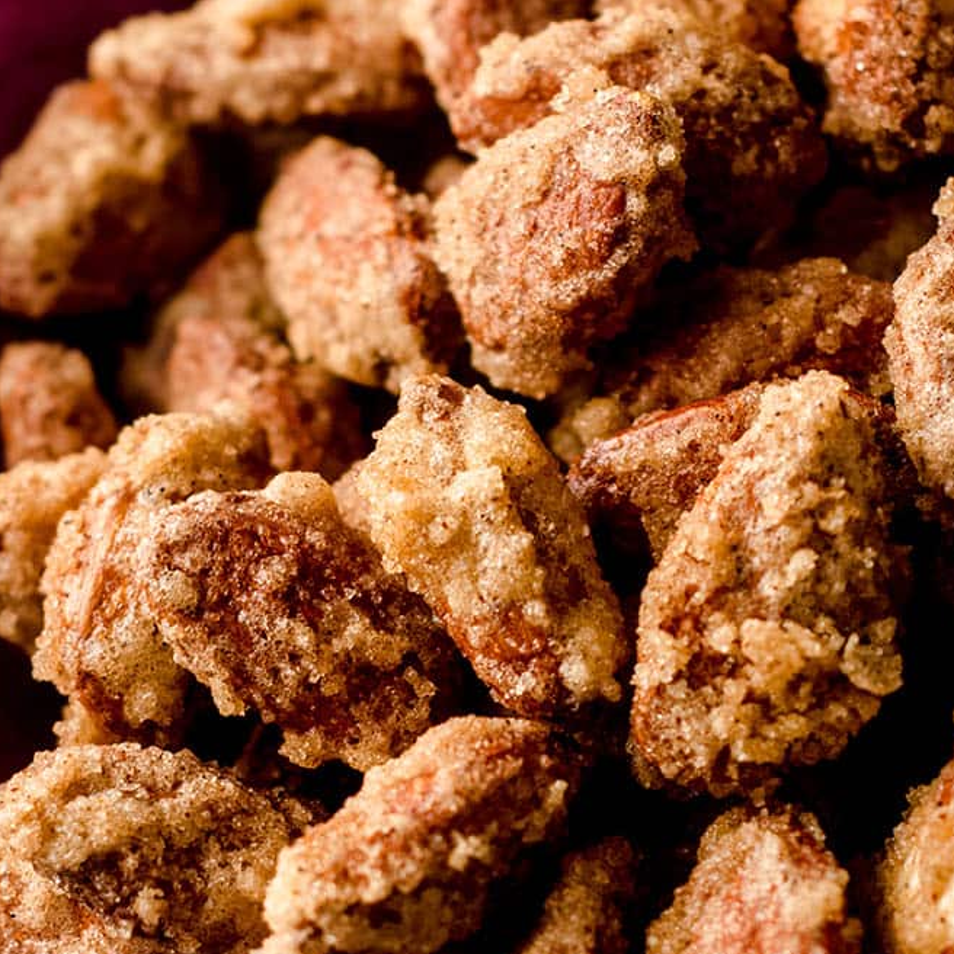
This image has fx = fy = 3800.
Q1. Can you estimate how wide the candied almond at (771, 599) actually is, in millimeters?
A1. 15 mm

Q2. What's the biggest dimension of the candied almond at (771, 599)?
A) 13 mm B) 26 mm
A2. B

Q3. Report the depth value at the candied almond at (771, 599).
A) 229 mm B) 435 mm C) 121 mm D) 826 mm
A3. A

